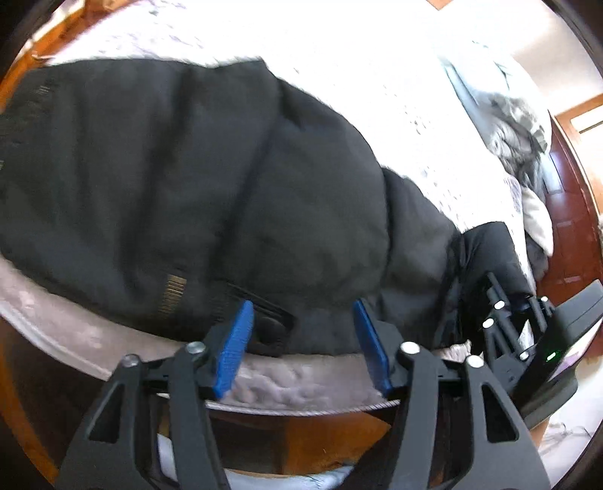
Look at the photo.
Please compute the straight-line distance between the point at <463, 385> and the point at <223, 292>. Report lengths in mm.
About 152mm
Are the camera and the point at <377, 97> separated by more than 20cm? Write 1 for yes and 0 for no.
1
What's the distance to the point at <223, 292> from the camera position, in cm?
About 15.6cm
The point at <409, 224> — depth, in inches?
About 8.6in
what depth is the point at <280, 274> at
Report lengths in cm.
About 16.8cm
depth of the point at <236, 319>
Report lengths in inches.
About 3.9in
